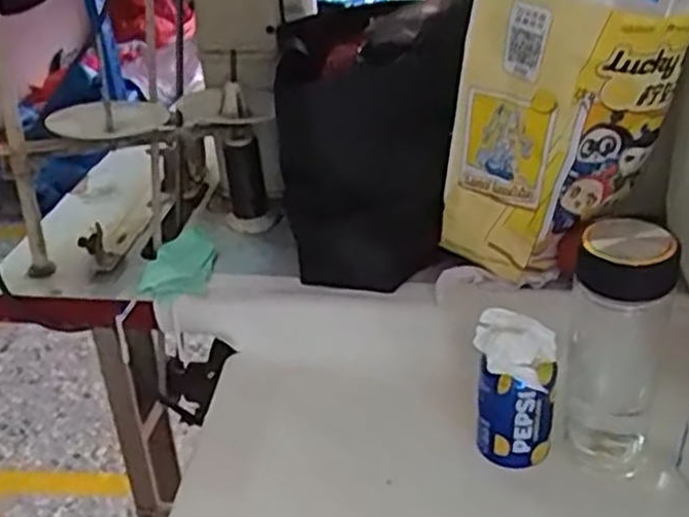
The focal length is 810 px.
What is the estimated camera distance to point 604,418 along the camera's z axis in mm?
718

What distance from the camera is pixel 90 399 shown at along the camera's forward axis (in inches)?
77.30

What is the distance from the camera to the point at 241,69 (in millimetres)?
965

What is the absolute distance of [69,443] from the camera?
1.883 meters

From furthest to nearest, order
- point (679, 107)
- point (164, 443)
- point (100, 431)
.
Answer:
point (100, 431), point (164, 443), point (679, 107)

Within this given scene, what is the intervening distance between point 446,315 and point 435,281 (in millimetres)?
60

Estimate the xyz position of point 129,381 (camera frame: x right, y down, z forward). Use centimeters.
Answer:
(-30.2, 17.3, 116.3)

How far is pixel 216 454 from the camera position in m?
0.763

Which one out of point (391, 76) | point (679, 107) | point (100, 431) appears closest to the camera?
point (679, 107)

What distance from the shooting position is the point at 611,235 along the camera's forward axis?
2.026ft

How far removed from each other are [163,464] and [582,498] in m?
0.833

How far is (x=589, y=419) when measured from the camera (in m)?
0.712

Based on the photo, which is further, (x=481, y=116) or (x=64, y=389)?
(x=64, y=389)

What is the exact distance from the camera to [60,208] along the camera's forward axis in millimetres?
1124

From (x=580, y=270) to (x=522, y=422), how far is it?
0.475 feet

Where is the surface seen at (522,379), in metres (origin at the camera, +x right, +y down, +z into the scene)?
(0.143, 0.097, 0.647)

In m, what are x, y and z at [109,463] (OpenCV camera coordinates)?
(-0.498, 0.437, 1.761)

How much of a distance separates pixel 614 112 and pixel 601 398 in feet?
0.876

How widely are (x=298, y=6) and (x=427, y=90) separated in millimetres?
203

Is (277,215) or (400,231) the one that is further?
(277,215)

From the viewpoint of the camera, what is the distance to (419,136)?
0.872 m

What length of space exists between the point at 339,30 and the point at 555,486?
1.809ft

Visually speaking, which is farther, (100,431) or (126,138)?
(100,431)
